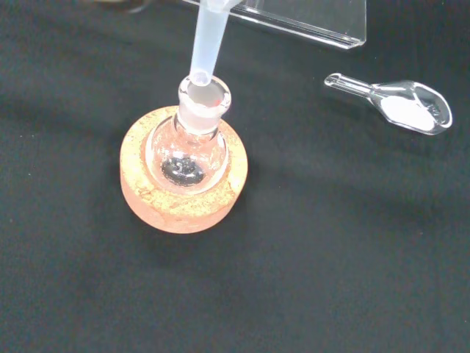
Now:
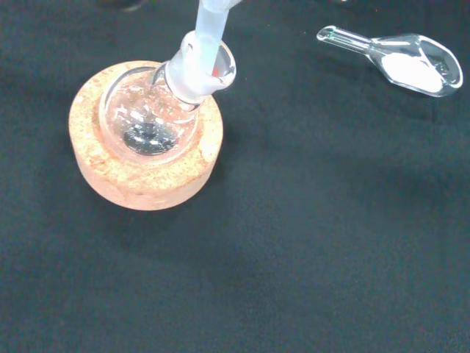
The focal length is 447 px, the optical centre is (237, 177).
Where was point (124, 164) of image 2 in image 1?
[166, 194]
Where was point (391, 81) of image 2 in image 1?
[389, 120]
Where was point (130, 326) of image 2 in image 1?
[169, 334]
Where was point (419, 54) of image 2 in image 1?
[413, 98]
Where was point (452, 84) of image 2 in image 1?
[443, 124]
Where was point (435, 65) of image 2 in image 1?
[428, 107]
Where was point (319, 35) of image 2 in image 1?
[326, 81]
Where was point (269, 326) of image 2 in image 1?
[287, 336]
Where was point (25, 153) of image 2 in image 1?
[78, 183]
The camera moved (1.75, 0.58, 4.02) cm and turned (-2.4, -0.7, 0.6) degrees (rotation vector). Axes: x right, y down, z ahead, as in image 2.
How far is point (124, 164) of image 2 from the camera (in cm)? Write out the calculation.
Match in image 1: (166, 194)
Lens distortion: small
With the camera's turn undone = (166, 194) rotated by (2.4, 0.7, -0.6) degrees = (172, 176)
Parallax in x = 172 - 124 = 48 px
Pixels from centre = 172 - 237 = -65 px
Depth = (focal length × move right - pixels from centre × move ahead) / parallax = (447 × 1.75 - (-65) × 4.02) / 48 = (782.25 - (-261.3)) / 48 = 1043.55 / 48 = 21.7 cm
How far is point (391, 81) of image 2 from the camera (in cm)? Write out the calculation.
Match in image 1: (389, 120)
Lens distortion: small
With the camera's turn undone = (389, 120) rotated by (2.4, 0.7, -0.6) degrees = (395, 99)
Parallax in y = 99 - 81 = 18 px
Pixels from centre = 99 - 177 = -78 px
Depth = (focal length × move down - pixels from centre × move ahead) / parallax = (447 × 0.58 - (-78) × 4.02) / 18 = (259.26 - (-313.56)) / 18 = 572.82 / 18 = 31.8 cm
